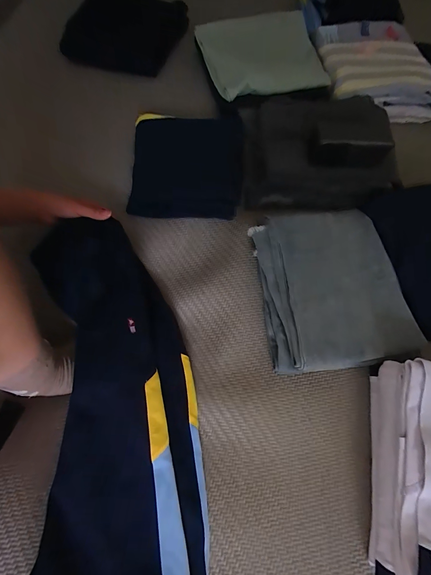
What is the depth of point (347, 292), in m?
0.424
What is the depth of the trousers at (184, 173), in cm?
54.1
